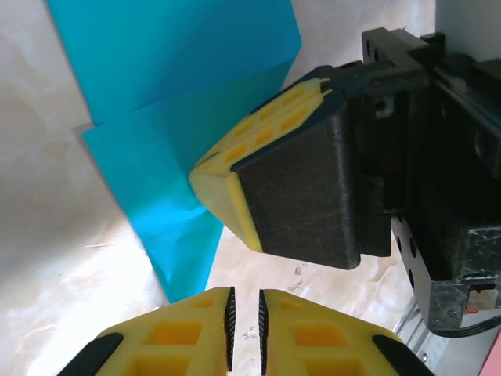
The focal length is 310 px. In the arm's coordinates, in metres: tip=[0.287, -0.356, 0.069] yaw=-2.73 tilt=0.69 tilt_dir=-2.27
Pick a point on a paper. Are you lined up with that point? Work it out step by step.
Paper: at (180, 70)
Spot straight below the gripper: (176, 252)
Offset right in the picture: about 0.003 m
Offset up in the picture: about 0.076 m
Picture right, in the arm's axes = (cos(yaw), sin(yaw)) = (cos(-2.73), sin(-2.73)) = (-0.916, -0.400)
Picture up, in the arm's axes = (-sin(yaw), cos(yaw)) = (0.400, -0.916)
Move = offset right * picture right + offset up * picture up = 0.003 * (-0.916, -0.400) + 0.076 * (0.400, -0.916) = (0.028, -0.071) m
New position = tip + move = (0.287, -0.356) + (0.028, -0.071) = (0.315, -0.427) m
Length of the move = sqrt(0.028^2 + (-0.071)^2) = 0.076 m
Lined up (within 0.02 m)? 0.076 >= 0.02, so no
